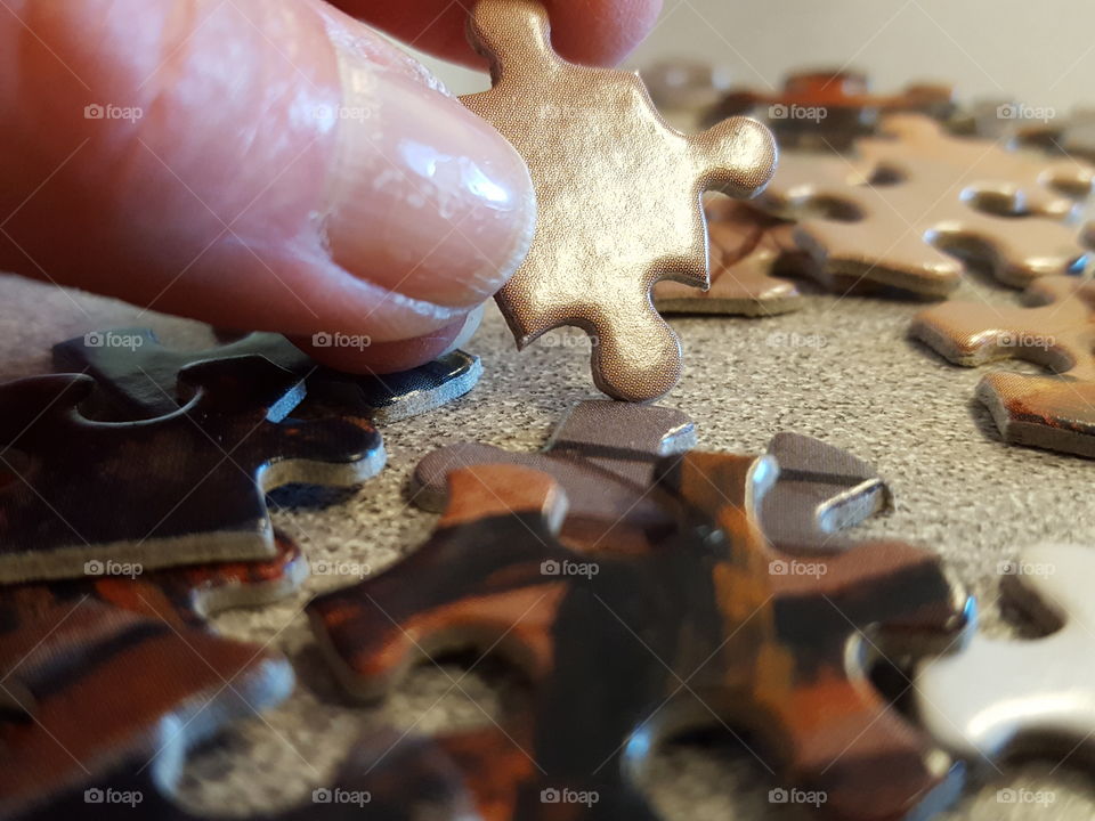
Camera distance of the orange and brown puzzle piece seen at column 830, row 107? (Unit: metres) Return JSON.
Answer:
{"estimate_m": 0.122}
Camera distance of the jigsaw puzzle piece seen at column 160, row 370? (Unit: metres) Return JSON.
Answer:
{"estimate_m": 0.073}
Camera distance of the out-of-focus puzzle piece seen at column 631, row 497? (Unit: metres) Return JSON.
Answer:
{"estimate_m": 0.062}
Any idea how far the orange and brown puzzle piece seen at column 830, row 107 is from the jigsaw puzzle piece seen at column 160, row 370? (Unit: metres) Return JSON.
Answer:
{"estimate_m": 0.070}
